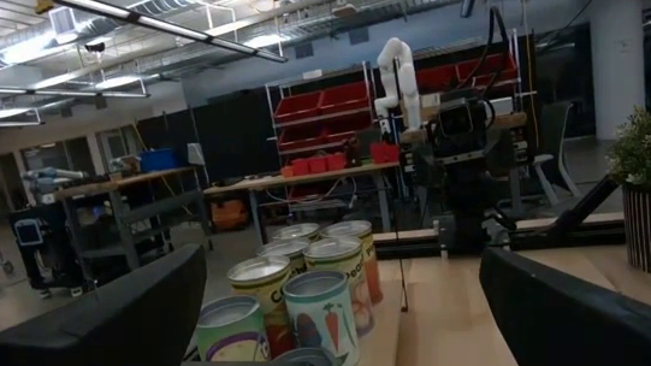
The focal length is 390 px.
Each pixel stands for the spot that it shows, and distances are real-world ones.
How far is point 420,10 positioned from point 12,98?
17.870 feet

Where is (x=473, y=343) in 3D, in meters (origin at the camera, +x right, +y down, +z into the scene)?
(0.175, 0.190, 0.454)

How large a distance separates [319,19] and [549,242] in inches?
196.32

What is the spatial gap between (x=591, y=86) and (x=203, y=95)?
192.96 inches

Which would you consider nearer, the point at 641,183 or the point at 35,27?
the point at 641,183

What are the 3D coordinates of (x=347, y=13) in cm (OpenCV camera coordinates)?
(26.9, -212.9, 500.0)

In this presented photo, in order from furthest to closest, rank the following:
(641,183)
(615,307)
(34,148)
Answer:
1. (34,148)
2. (641,183)
3. (615,307)

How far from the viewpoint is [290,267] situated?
0.41 meters

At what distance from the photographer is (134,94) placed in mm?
5333

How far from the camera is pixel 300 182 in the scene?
362.8 centimetres

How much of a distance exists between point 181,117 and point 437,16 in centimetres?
359.8

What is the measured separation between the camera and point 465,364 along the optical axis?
0.42m

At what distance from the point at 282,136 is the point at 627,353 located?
4951mm

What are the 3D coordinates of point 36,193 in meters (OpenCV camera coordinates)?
(-3.006, 0.106, 3.954)

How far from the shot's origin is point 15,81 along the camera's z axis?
4.94 meters

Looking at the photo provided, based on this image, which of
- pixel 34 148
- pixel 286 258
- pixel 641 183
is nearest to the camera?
pixel 286 258

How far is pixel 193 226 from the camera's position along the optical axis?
18.150 ft

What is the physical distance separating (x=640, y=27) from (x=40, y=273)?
6963mm

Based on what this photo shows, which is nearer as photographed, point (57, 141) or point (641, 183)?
point (641, 183)

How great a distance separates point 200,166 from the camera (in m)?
4.61

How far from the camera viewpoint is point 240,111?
5.02 metres

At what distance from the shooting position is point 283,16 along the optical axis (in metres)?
5.07

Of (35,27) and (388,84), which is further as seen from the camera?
(35,27)
